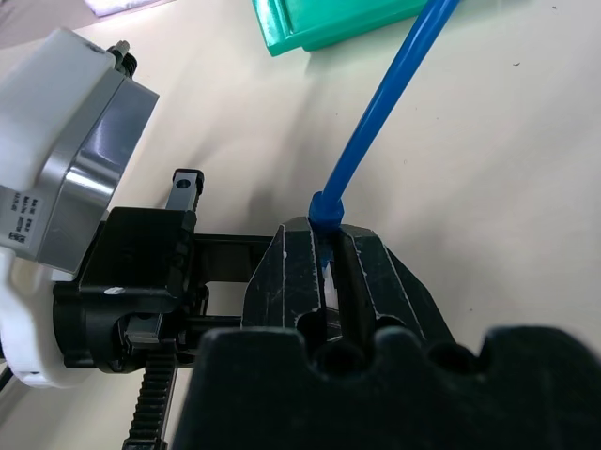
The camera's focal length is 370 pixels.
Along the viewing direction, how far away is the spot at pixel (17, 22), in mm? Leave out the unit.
465

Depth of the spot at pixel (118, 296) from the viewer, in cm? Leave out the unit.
10.1

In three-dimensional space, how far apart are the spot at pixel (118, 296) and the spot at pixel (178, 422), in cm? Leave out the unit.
6.2

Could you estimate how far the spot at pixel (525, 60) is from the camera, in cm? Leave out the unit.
15.8

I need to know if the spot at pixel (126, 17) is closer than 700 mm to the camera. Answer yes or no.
yes

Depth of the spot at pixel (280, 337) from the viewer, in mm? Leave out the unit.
60

